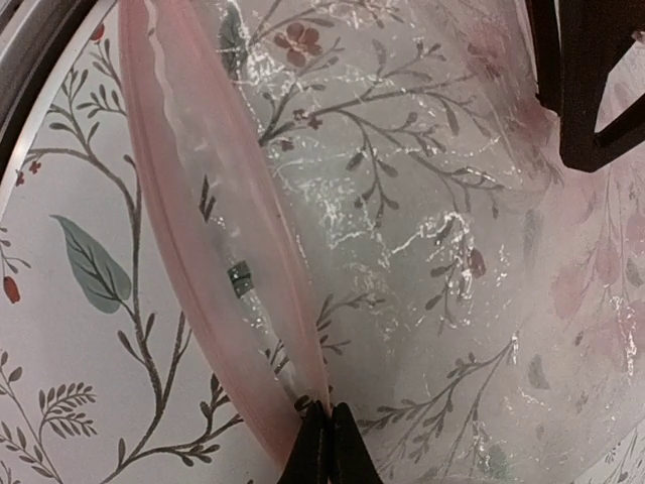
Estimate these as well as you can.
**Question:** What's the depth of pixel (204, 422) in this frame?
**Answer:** 9.0 cm.

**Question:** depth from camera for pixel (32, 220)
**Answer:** 7.7 cm.

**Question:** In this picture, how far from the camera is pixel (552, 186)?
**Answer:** 12.7 cm.

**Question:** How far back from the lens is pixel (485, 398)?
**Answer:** 11.6 cm.

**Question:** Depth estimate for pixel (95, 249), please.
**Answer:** 8.3 cm.

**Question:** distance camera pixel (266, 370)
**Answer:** 9.5 cm.

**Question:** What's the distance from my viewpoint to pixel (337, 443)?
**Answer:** 7.0 cm.

